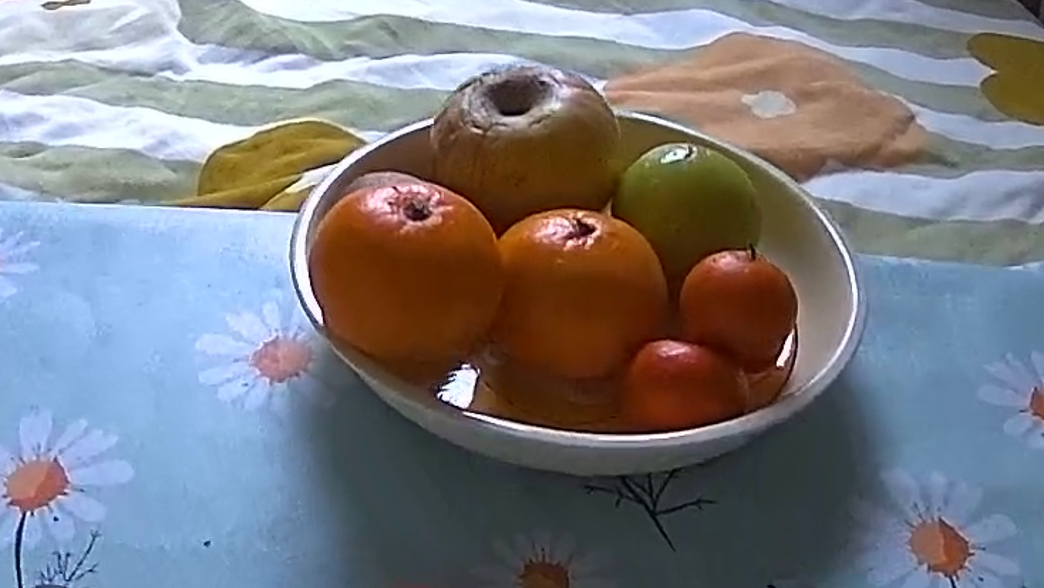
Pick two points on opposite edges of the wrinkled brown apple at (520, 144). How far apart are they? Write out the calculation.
Actual span ~ 6.8 cm
Opposite edges: (432, 166), (616, 122)
Span in the image = sqrt((616 - 432)**2 + (166 - 122)**2) = 189 px
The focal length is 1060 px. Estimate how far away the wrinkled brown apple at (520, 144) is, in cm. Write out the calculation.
Distance from the camera = focal length * actual span / span in the image = 1060 * 6.8 / 189 = 38.1 cm
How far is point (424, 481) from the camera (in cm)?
32.2
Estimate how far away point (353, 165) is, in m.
0.394
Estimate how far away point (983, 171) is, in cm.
80.4
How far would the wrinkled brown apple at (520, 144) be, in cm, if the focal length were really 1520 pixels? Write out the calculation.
Distance from the camera = focal length * actual span / span in the image = 1520 * 6.8 / 189 = 54.7 cm
